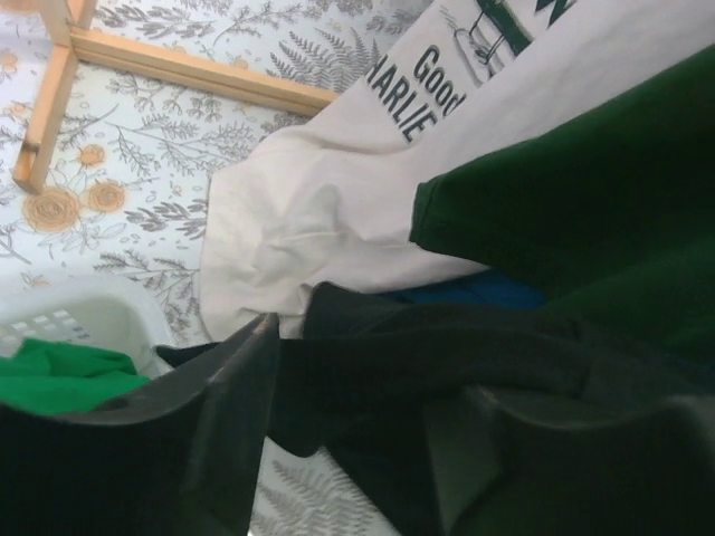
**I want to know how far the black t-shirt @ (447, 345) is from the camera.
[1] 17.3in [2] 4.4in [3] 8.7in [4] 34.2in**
2

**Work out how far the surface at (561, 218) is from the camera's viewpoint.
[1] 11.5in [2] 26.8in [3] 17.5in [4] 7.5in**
4

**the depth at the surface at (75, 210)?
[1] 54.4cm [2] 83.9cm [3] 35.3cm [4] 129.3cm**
3

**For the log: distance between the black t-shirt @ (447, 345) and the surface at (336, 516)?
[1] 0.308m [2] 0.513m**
1

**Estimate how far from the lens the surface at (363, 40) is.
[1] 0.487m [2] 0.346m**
1

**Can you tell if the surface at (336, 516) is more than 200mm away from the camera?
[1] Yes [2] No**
1

